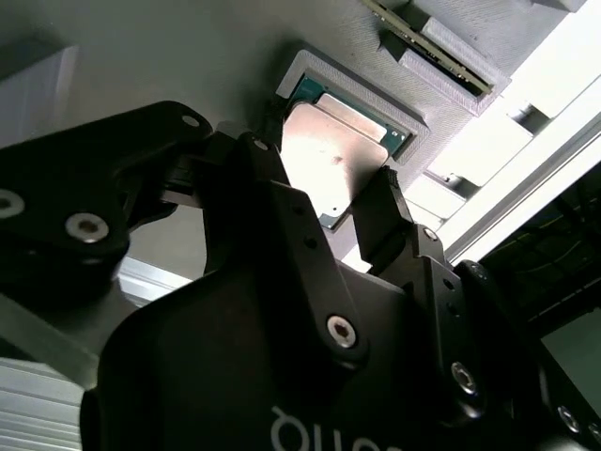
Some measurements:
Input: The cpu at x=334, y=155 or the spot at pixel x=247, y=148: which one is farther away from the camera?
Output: The cpu at x=334, y=155 is the more distant one.
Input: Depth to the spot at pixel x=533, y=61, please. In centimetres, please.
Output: Roughly 14.2 cm from the viewpoint.
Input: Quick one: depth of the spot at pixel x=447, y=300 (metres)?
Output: Approximately 0.096 m.
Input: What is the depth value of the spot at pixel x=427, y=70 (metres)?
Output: Around 0.114 m.
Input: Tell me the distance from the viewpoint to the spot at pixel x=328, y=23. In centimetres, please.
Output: Approximately 12.7 cm.
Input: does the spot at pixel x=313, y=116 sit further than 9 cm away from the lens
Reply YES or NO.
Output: YES
